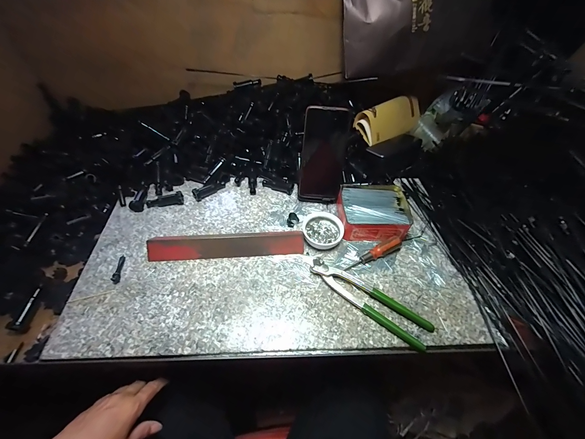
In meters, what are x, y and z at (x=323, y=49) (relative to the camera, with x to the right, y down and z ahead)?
(0.077, -0.420, 0.661)

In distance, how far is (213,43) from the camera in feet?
2.20

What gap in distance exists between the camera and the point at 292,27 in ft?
2.04

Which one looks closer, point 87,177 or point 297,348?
point 297,348

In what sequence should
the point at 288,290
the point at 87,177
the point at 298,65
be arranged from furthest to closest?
the point at 298,65 > the point at 87,177 > the point at 288,290

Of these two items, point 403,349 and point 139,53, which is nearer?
point 403,349

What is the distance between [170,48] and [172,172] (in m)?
0.37

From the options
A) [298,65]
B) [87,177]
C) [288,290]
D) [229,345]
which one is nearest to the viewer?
[229,345]

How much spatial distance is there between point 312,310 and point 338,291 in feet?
0.18

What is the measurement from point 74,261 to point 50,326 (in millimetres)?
114

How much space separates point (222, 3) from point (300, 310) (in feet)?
2.11

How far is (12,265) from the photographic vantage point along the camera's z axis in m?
0.44

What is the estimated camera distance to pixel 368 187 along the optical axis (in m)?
0.53

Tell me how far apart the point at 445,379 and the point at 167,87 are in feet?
3.69

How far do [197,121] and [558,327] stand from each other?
2.402ft

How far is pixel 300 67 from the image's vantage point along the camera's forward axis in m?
0.68

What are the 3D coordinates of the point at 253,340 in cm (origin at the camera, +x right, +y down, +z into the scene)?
(-5.6, 17.3, 38.2)

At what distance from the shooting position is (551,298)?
402mm

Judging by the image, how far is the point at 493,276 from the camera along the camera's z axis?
17.84 inches

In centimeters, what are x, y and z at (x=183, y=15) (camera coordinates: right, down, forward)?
(-24.6, -46.0, 60.4)

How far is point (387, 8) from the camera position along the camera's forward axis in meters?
0.50

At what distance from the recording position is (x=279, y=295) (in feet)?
1.39

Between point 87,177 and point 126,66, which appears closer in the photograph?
point 87,177
